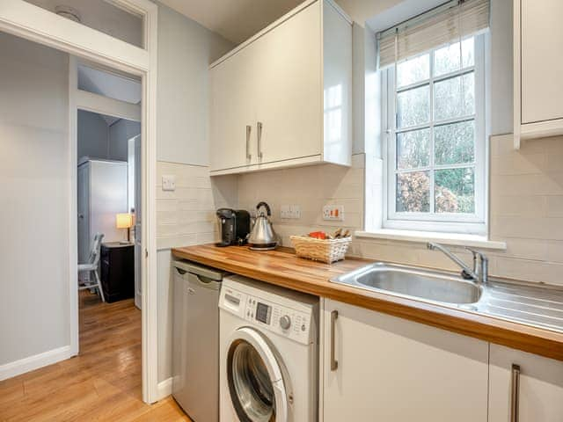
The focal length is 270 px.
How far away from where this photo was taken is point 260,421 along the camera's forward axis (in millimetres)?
1213

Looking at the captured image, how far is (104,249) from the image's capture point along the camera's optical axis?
356 centimetres

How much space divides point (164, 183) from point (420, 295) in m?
1.61

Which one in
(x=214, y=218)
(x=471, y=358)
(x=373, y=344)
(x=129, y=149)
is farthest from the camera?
(x=129, y=149)

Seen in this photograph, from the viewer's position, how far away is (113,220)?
13.4 ft

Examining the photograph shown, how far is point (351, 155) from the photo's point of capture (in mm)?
1579

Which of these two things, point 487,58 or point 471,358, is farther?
point 487,58

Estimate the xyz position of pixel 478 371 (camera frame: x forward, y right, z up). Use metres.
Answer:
(0.71, 0.52, -0.42)

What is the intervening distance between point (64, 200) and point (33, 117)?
25.6 inches

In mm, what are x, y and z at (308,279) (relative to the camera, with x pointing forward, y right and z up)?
(1092, 108, -274)

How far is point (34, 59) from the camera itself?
2061mm

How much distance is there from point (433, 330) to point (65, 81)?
2.94 m

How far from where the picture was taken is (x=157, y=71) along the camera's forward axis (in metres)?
1.74

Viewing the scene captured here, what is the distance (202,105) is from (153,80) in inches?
14.7

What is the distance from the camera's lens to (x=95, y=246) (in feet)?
11.6

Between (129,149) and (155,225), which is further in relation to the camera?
(129,149)

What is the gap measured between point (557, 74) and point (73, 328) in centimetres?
321

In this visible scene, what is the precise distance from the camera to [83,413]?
5.25 ft

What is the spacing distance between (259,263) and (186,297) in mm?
563

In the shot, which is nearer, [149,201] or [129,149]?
[149,201]

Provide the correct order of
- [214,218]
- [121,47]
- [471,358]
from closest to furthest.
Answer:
[471,358]
[121,47]
[214,218]

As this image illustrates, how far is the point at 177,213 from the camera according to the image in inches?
73.2

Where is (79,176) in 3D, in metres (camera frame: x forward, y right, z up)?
(4.36, -3.25, 0.56)
